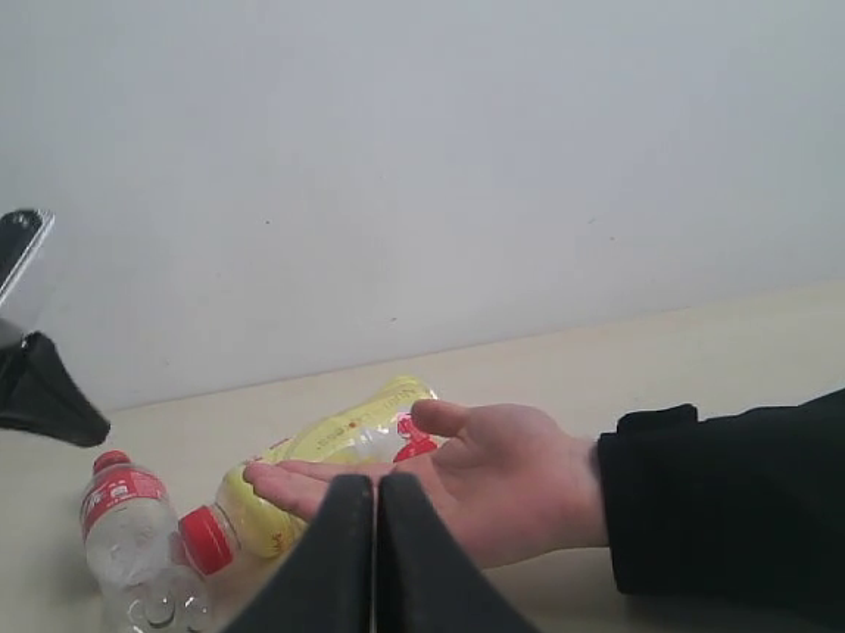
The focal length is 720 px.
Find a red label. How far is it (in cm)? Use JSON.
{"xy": [124, 485], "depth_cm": 50.3}
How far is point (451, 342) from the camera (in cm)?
69.8
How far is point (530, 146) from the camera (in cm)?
60.9
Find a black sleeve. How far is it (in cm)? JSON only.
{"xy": [725, 507], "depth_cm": 28.2}
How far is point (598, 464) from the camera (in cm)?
31.4
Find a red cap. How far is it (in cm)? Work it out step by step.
Location: (205, 538)
Endpoints: (191, 513), (218, 568)
Size in pixels = sqrt((218 - 191)^2 + (568 - 513)^2) = 61 px
Real size: about 3.9 cm
Distance = focal length * real size / size in pixels = 720 * 3.9 / 61 = 46.0 cm
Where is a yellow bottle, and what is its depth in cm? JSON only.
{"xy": [376, 430], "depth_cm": 50.5}
